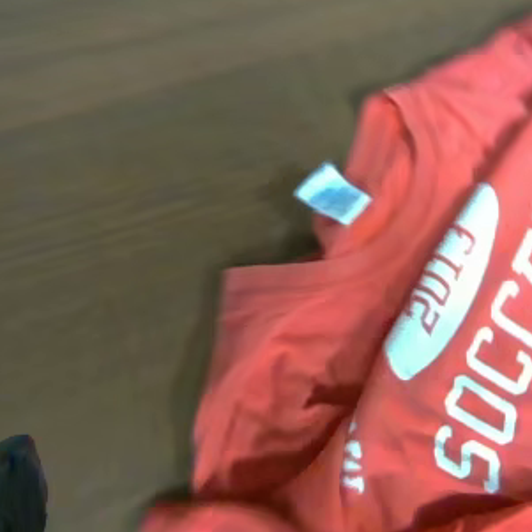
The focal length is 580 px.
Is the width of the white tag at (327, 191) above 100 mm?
no
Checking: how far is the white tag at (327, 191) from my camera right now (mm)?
374
